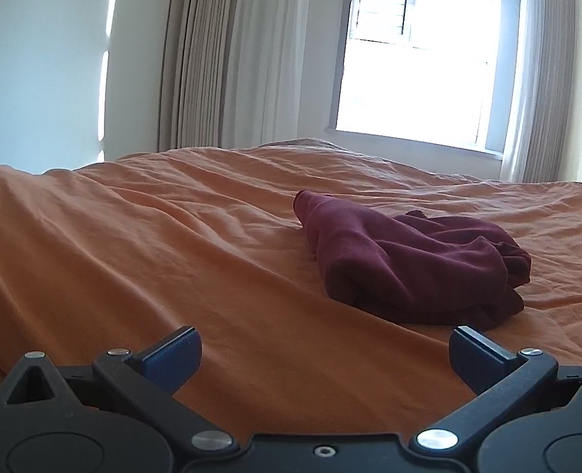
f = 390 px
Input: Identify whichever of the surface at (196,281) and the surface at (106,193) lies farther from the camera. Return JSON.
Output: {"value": "surface at (106,193)"}
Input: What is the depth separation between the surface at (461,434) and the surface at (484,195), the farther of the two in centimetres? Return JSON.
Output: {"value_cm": 81.0}
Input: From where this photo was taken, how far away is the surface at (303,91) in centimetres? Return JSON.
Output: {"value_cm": 281.7}
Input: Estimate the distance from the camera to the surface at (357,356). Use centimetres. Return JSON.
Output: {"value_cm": 24.6}
